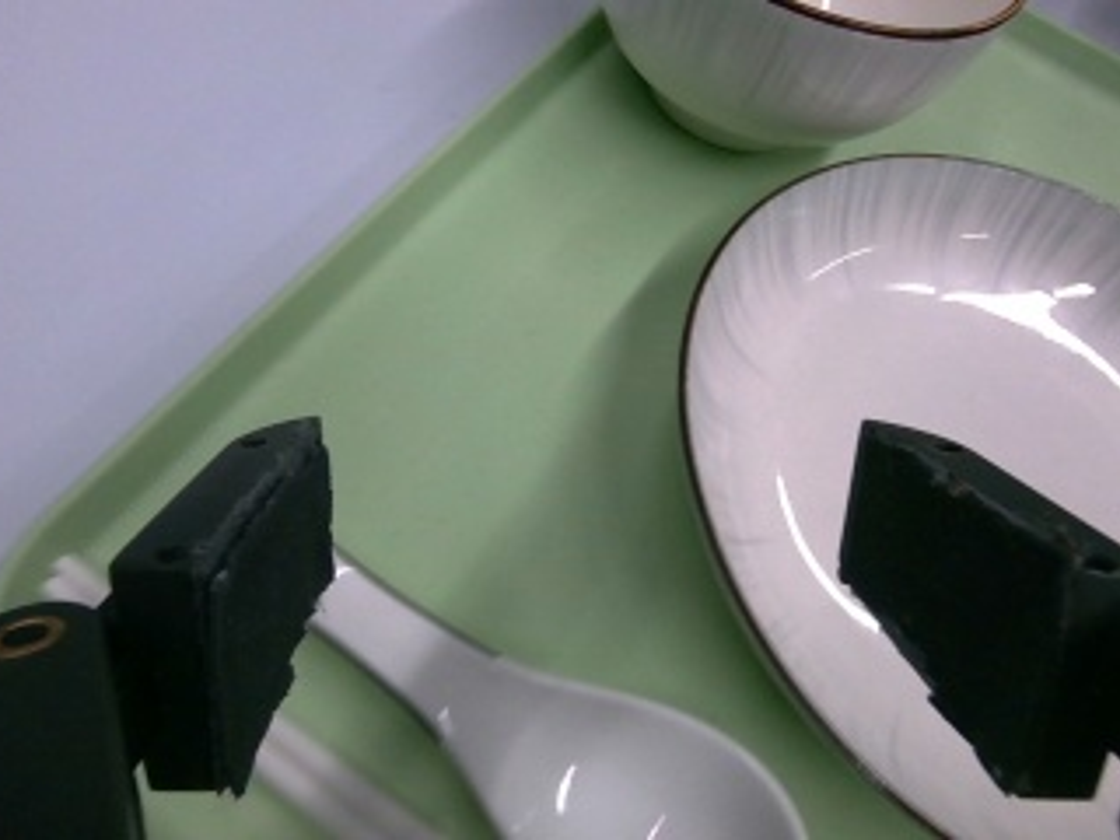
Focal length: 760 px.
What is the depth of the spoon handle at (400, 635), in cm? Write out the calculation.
True size ≈ 1.6 cm
Edge pixels: (371, 674), (419, 610)
Size in pixels = sqrt((419 - 371)^2 + (674 - 610)^2) = 80 px
Distance from the camera = focal length * true size / size in pixels = 760 * 1.6 / 80 = 15.2 cm
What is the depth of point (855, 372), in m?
0.210
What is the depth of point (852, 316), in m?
0.217
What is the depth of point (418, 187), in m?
0.204
